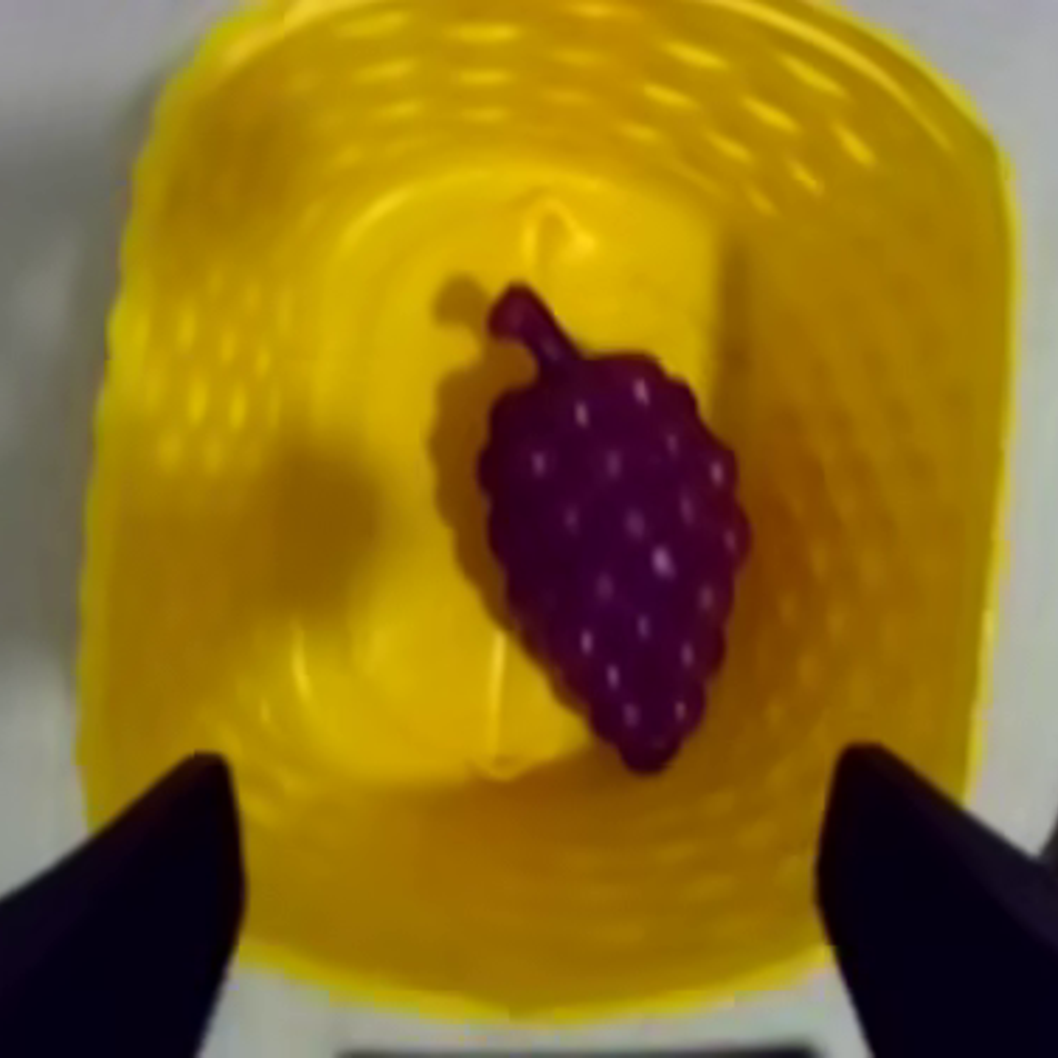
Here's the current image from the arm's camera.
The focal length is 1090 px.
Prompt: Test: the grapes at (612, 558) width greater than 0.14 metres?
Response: no

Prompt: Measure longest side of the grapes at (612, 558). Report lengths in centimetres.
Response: 11 centimetres

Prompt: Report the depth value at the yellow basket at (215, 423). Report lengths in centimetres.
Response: 27 centimetres

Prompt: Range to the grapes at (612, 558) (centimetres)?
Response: 27 centimetres

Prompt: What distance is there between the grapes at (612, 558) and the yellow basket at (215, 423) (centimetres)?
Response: 10 centimetres

